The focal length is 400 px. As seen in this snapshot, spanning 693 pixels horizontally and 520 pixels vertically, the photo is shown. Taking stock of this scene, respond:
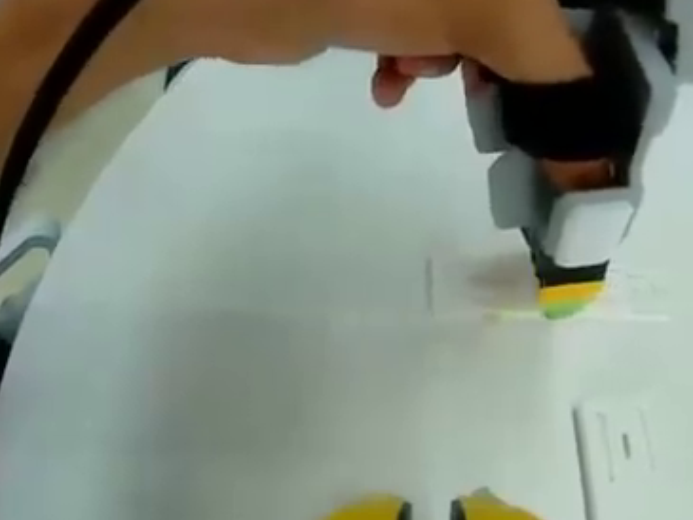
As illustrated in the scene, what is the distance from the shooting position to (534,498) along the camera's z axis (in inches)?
4.71

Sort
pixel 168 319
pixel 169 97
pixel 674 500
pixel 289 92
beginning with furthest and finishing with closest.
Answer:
pixel 169 97, pixel 289 92, pixel 168 319, pixel 674 500

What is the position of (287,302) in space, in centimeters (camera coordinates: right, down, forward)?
(-2.8, 2.0, 18.7)

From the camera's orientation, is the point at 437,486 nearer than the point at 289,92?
Yes

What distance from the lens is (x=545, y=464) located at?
0.128 m

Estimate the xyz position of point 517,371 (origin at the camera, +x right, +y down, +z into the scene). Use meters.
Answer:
(0.072, 0.047, 0.155)

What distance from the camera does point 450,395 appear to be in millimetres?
151

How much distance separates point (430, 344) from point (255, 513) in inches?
4.00

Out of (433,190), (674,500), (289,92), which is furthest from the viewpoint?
(289,92)

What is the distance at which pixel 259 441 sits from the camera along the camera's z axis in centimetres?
14.6

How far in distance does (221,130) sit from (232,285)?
0.157 meters

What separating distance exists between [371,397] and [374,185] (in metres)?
0.130

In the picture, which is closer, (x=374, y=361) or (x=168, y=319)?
(x=374, y=361)

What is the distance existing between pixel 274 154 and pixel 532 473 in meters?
0.239

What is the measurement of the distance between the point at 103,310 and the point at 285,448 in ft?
0.435

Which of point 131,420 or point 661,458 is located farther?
point 131,420

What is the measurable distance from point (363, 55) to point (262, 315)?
0.305 m

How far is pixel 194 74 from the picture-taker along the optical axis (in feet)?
1.264

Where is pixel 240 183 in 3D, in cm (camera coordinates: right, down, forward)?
(-6.9, -4.9, 24.9)

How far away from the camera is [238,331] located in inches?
7.07

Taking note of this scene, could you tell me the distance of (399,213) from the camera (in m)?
0.219

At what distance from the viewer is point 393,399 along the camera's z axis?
15.3 centimetres

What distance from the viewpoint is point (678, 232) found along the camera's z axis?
0.201 meters
